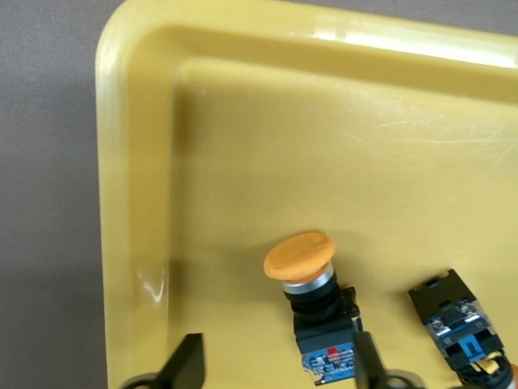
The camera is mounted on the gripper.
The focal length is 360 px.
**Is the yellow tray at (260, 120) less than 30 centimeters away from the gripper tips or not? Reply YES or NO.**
YES

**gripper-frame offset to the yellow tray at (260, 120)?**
left by 1.0 centimeters; up by 10.5 centimeters; forward by 3.4 centimeters

